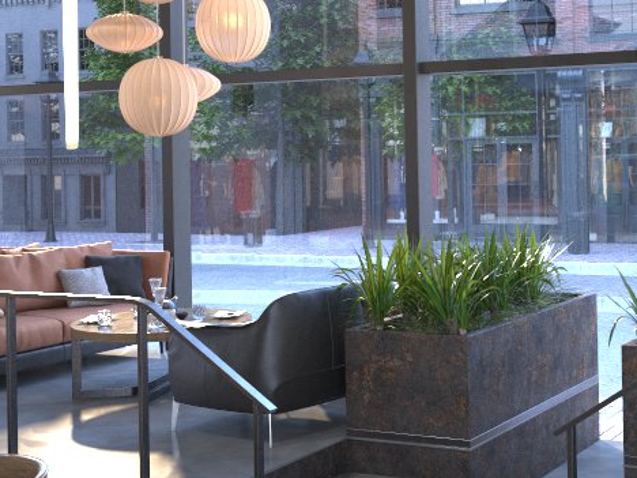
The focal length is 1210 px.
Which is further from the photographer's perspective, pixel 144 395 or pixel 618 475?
pixel 618 475

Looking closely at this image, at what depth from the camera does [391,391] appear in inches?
241

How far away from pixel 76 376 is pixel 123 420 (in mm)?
760

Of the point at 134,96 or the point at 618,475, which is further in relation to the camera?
the point at 134,96

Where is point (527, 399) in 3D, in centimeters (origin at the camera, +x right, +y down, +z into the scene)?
(112, 86, 648)

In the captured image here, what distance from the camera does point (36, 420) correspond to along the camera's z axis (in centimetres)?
700

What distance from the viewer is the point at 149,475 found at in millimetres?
5240

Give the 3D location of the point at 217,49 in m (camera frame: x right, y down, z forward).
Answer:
(-0.62, -1.17, 7.47)

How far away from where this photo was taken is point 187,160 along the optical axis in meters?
9.26

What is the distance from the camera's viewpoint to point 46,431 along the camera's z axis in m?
6.71

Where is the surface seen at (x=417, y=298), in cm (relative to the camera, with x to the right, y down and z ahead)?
(49, 30, 605)

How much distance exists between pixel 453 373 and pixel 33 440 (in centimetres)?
221

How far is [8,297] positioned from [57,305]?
324 centimetres

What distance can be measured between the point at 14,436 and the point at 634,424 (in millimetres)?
2767

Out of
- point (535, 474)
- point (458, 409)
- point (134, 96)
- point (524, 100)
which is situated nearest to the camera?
point (458, 409)

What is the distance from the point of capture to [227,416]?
688 cm

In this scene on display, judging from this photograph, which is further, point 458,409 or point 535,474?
point 535,474

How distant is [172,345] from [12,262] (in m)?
2.53

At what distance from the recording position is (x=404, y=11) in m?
7.97

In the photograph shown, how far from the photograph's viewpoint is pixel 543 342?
6.67 m

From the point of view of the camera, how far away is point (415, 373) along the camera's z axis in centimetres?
603

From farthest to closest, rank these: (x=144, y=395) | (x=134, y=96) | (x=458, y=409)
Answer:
(x=134, y=96) → (x=458, y=409) → (x=144, y=395)

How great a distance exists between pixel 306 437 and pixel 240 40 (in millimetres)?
2529
